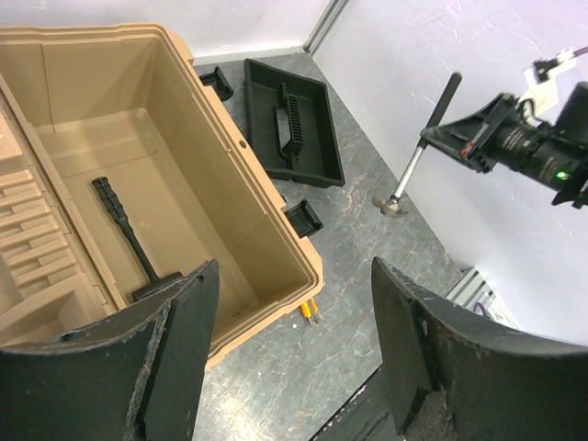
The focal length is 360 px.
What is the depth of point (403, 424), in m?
0.104
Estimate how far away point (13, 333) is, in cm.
12.2
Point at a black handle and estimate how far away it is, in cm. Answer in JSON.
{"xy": [108, 197], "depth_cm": 53.5}
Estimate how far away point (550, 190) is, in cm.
71.2
